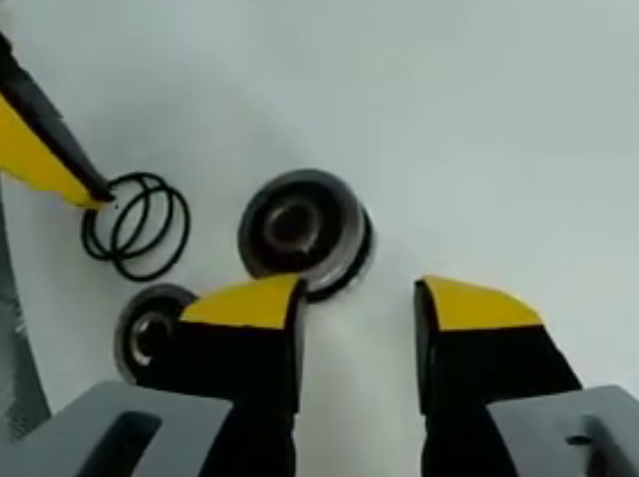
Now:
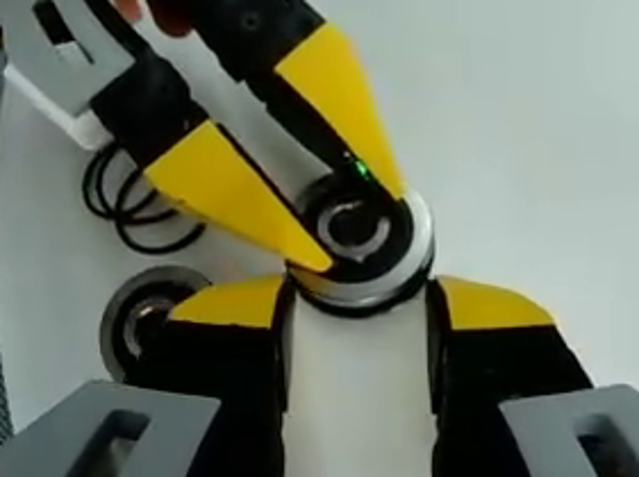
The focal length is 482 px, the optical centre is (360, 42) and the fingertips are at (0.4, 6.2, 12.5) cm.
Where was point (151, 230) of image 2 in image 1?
[143, 259]
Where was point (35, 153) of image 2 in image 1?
[39, 225]
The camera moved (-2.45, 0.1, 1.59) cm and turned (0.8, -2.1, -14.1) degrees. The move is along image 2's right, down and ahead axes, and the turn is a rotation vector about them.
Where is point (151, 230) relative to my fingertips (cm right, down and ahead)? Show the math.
Same point in image 1: (143, 259)
Lens distortion: too large to triangulate
Depth by eye ≈ 14.8 cm
Right of the camera ≈ -7.3 cm
Down from the camera ≈ 6.6 cm
From the fingertips = (right, down, depth) - fingertips = (-7.3, 6.6, 14.8) - (0.4, 6.2, 12.5) = (-7.7, 0.4, 2.3) cm
If I closed now, would that point be between the fingertips? no
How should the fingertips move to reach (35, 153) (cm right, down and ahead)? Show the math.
Same point in image 1: (39, 225)
Lens distortion: too large to triangulate
Depth by eye ≈ 18.1 cm
Right of the camera ≈ -15.0 cm
Down from the camera ≈ 5.1 cm
From the fingertips = (right, down, depth) - fingertips = (-15.0, 5.1, 18.1) - (0.4, 6.2, 12.5) = (-15.4, -1.1, 5.6) cm
If I closed now, would that point be between the fingertips? no
